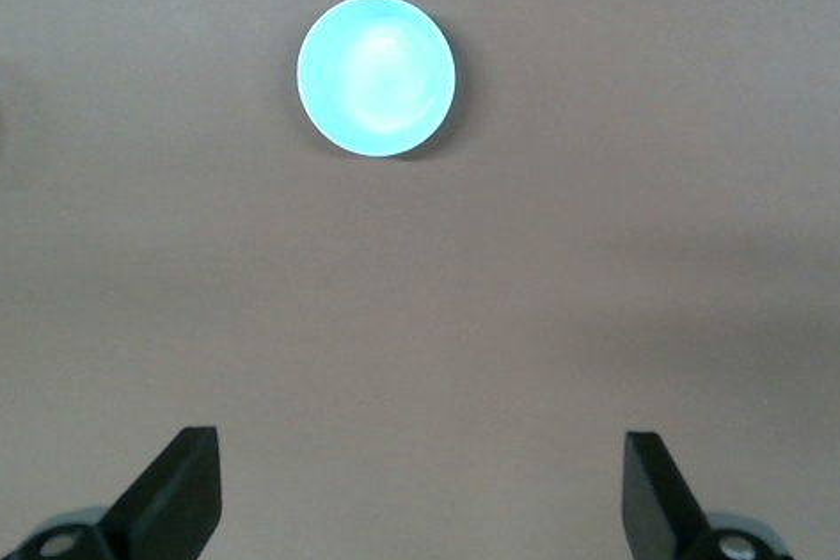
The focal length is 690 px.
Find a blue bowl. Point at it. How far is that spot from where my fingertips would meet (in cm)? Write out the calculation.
Where the fingertips would meet: pixel (428, 447), depth: about 16.4 cm
Blue bowl: pixel (375, 77), depth: about 55.7 cm
Ahead = object depth - fingertip depth = 55.7 - 16.4 = 39.3 cm
Right of the fingertips: about -6.8 cm
Down from the fingertips: about -15.6 cm
Distance = sqrt(ahead^2 + right^2 + down^2) = sqrt(39.3^2 + (-6.8)^2 + (-15.6)^2) = 42.8 cm
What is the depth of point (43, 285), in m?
0.60
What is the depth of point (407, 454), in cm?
61.9
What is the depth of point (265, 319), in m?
0.60
